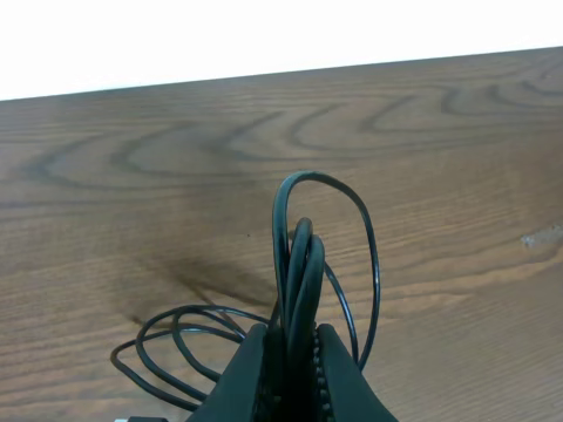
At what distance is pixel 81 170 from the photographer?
0.425 meters

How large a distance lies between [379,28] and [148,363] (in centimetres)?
48.3

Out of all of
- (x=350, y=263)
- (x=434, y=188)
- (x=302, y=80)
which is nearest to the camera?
(x=350, y=263)

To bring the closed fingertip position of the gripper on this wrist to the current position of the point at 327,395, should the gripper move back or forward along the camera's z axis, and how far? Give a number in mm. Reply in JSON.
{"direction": "back", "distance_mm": 31}

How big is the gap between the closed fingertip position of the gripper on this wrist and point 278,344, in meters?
0.010

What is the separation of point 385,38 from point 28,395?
0.570m

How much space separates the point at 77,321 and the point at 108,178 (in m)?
0.153

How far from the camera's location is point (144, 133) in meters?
0.455

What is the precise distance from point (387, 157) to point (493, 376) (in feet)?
0.922

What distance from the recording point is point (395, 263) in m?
0.437

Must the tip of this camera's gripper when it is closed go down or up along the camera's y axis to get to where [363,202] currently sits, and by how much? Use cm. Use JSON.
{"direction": "up", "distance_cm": 4.4}

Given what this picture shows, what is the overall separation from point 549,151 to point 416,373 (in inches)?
15.44

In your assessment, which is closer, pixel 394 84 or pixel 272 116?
pixel 272 116

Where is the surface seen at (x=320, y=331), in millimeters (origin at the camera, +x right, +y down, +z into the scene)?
(9, 27, 87)

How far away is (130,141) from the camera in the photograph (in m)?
0.448

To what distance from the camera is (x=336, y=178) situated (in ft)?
1.537

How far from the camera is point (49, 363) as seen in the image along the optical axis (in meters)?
0.347

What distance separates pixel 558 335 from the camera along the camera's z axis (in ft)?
1.414

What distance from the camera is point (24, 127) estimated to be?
435 mm

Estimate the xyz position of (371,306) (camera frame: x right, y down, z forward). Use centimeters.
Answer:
(9.8, 10.4, 41.2)

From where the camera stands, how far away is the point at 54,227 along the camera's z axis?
0.396m

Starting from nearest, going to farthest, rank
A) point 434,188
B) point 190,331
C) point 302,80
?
1. point 190,331
2. point 434,188
3. point 302,80

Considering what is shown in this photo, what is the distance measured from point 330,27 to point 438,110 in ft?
0.647

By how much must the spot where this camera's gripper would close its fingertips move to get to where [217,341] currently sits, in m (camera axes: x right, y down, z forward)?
(-0.065, 0.094, 0.280)

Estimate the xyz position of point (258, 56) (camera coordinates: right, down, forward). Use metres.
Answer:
(-0.029, -0.198, 0.489)

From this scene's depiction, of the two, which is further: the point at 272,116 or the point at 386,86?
the point at 386,86
